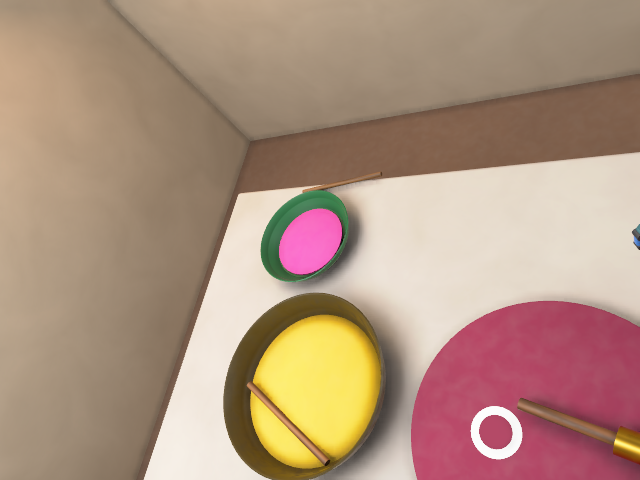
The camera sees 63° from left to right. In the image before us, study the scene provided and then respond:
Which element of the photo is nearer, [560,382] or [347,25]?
[560,382]

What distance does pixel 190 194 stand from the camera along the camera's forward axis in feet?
9.51

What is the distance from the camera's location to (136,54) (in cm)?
262.5

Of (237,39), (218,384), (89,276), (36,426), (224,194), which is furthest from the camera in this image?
(224,194)

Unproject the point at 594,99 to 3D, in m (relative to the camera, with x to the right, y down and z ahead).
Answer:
(1.171, -0.599, 2.225)

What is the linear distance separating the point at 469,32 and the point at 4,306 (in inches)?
86.33

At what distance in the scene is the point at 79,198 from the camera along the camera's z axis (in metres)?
2.35

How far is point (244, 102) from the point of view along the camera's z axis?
9.779ft

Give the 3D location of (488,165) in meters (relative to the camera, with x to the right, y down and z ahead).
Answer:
(0.758, -0.335, 2.345)

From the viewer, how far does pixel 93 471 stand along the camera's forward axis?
2364 millimetres

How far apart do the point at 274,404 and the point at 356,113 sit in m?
1.83

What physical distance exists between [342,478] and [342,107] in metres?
2.00

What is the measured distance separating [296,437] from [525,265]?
0.74 m

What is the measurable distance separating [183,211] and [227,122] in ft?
2.18

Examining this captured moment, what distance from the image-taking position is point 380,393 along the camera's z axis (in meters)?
1.25

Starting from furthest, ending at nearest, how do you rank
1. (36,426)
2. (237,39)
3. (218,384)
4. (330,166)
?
(330,166) → (237,39) → (36,426) → (218,384)

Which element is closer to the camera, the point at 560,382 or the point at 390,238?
the point at 560,382

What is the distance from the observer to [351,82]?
8.610 feet

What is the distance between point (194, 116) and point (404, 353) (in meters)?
2.08

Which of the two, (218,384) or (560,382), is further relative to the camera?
(218,384)

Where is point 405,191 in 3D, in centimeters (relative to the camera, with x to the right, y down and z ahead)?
(26.6, -15.1, 162.1)

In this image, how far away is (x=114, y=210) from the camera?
8.181 ft

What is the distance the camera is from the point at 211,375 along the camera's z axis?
66.19 inches
